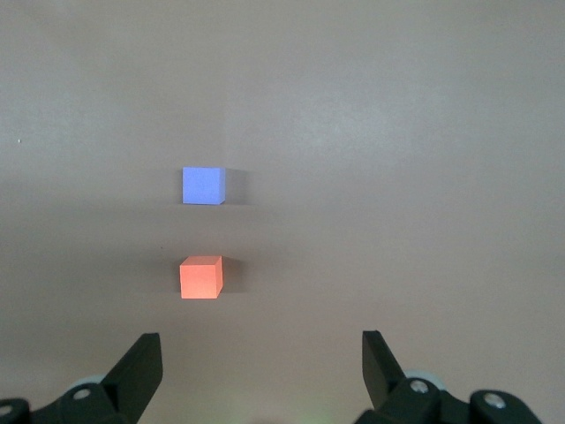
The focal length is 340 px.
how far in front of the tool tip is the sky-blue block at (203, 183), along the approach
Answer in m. 0.405 m
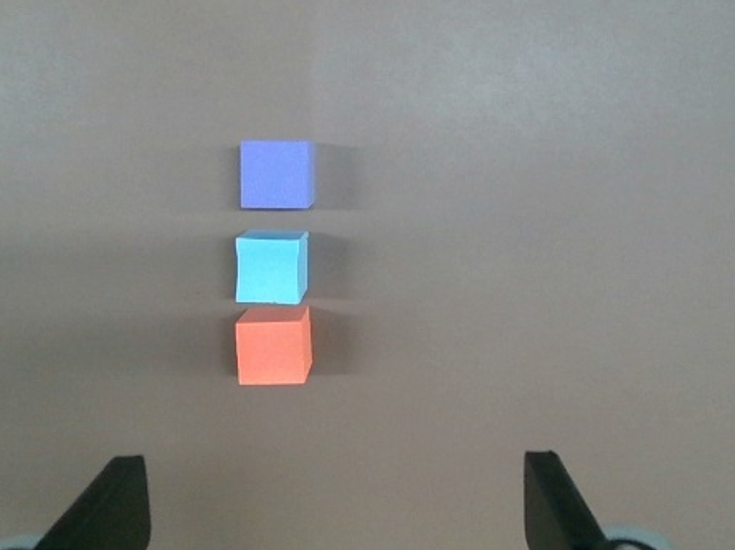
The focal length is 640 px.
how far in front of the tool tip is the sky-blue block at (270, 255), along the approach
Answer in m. 0.418 m
